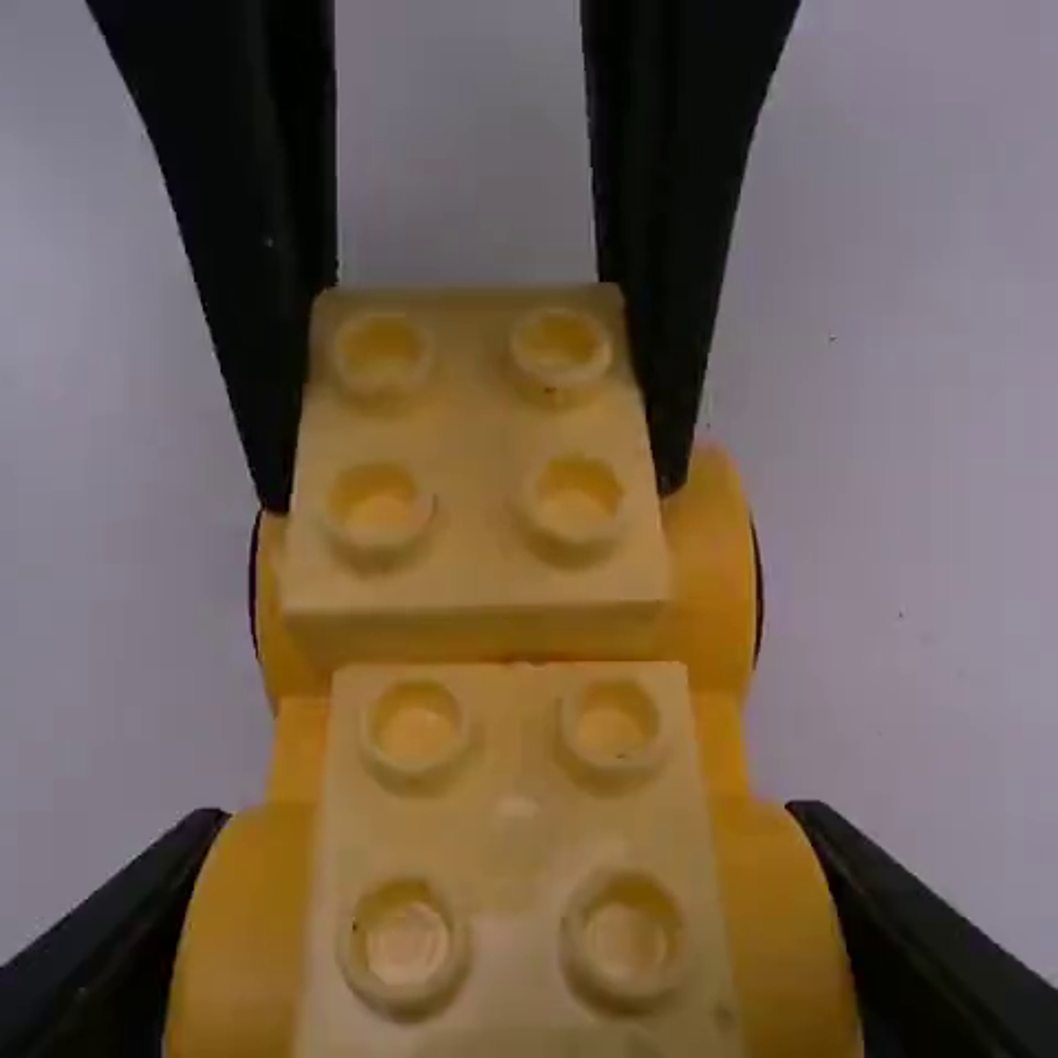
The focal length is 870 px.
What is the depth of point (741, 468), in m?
0.144
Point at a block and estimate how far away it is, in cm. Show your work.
Pixel: (514, 887)
Edge pixels: (316, 860), (713, 860)
Apparent size = 713 - 316 = 397 px
Real size ≈ 3.0 cm
Depth = focal length * real size / apparent size = 870 * 3.0 / 397 = 6.6 cm
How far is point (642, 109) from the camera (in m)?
0.072
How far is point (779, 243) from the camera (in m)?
0.182
